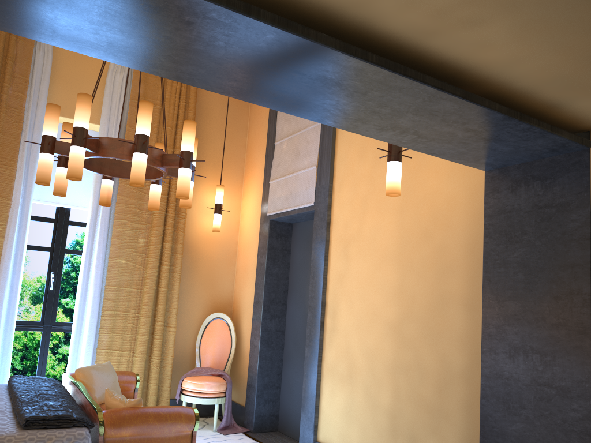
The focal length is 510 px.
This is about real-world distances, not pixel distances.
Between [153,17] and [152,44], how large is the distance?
173mm

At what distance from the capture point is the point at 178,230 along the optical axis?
5509mm

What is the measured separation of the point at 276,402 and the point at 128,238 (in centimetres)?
227

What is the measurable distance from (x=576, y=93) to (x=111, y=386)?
384 centimetres

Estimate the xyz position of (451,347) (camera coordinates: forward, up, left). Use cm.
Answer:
(317, -71, -97)

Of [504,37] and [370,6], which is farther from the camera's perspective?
[504,37]

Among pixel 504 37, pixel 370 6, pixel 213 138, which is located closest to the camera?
pixel 370 6

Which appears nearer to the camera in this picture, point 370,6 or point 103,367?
point 370,6

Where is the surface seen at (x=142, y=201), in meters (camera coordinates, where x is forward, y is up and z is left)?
(5.36, 0.32, 1.61)

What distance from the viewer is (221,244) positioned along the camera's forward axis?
19.5 feet

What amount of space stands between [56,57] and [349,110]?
13.9 ft

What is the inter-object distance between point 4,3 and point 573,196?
2.38m

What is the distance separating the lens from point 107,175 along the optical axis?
379cm

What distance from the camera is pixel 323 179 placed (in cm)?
459

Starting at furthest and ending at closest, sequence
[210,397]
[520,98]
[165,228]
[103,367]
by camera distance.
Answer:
[165,228]
[210,397]
[103,367]
[520,98]

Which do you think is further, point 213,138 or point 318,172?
point 213,138

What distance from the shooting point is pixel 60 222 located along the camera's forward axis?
5280mm

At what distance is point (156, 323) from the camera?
5.28m

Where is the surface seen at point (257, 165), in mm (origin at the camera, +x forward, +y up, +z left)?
(5892, 765, 435)

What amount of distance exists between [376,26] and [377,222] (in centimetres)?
240

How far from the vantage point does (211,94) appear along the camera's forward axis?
6.04 metres

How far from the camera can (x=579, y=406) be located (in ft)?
7.38

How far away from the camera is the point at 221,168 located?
6027mm
